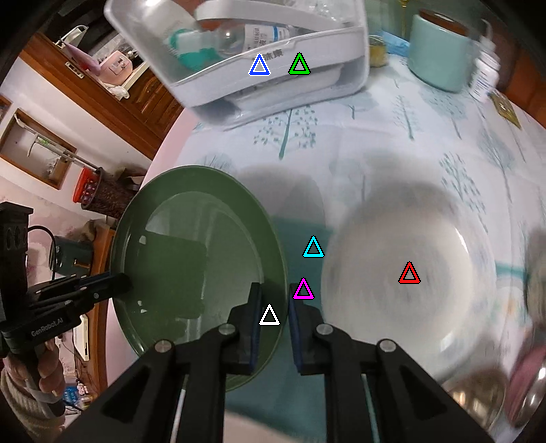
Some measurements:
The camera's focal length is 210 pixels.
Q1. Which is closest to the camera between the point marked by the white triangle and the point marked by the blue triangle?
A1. The point marked by the white triangle, I think.

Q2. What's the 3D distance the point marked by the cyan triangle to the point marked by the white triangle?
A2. I get 8.8 centimeters.

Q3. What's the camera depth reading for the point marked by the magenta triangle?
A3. Depth: 18.5 centimeters.

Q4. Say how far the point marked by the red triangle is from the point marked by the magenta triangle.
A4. Close to 9.9 centimeters.

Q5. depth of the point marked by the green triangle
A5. The point marked by the green triangle sits about 17.5 centimeters away.

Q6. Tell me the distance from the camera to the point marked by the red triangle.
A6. 15.6 centimeters, roughly.

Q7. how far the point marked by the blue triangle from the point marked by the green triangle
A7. Close to 4.5 centimeters.

